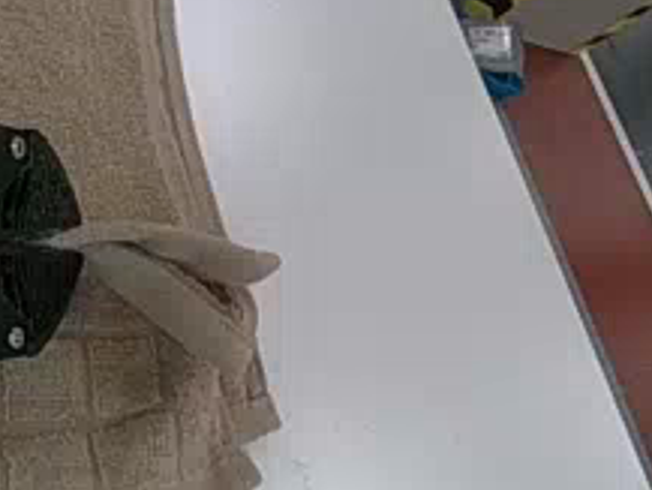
[request] Give me the range from the camera to the spot at pixel column 208, row 440. Give it in centimetres. Digits only.
[reply] 24.3
[request] How far does the spot at pixel column 437, row 302 lie from the point of view of this shot? Give it in centimetres. Digits only.
[reply] 36.6
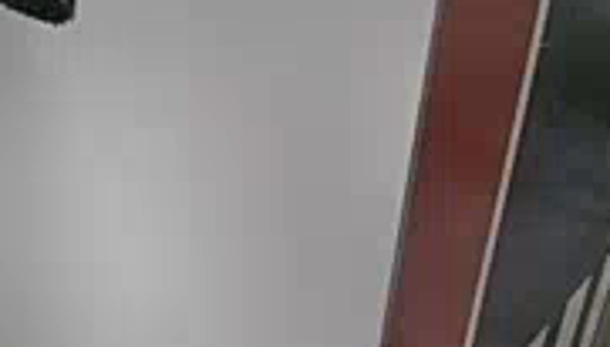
[request] Give me the range from the camera to the spot at pixel column 534, row 250. Give it in centimetres. Digits only.
[reply] 410.5
[request] How far does the spot at pixel column 203, row 102 lie from the point of view of this shot? Give it in centimetres. Digits only.
[reply] 36.5
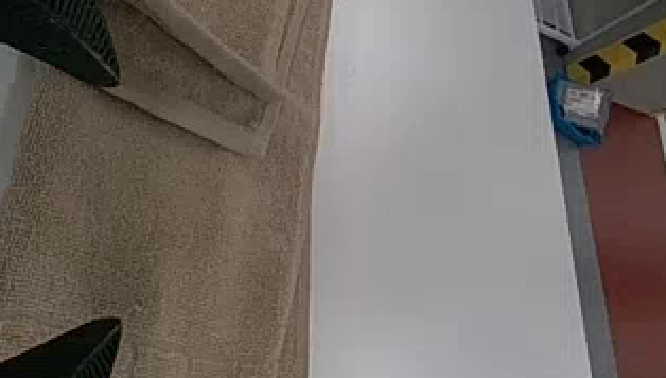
[request] Give me the range from the camera to the spot at pixel column 351, row 213. Give it in centimetres. Digits only.
[reply] 32.7
[request] How far does the spot at pixel column 537, row 287 lie from the point of view of this shot? Give it in centimetres. Digits only.
[reply] 41.3
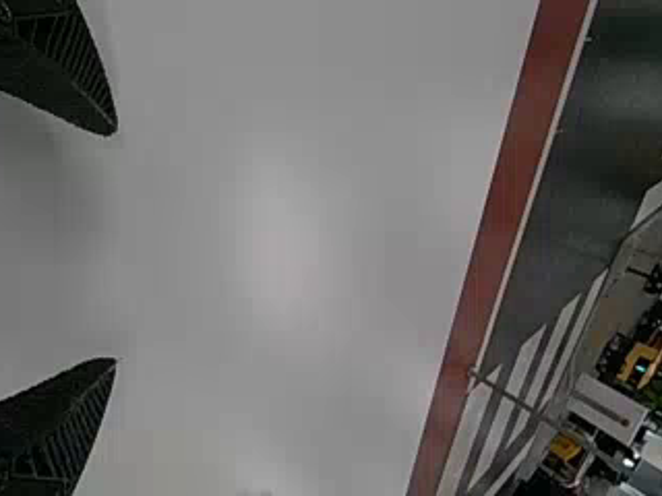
[request] Give me the range from the camera to the spot at pixel column 491, row 350. Give it in centimetres. Digits only.
[reply] 365.4
[request] How far does the spot at pixel column 363, row 319 lie from the point of view of this shot? Give it in centimetres. Digits only.
[reply] 41.8
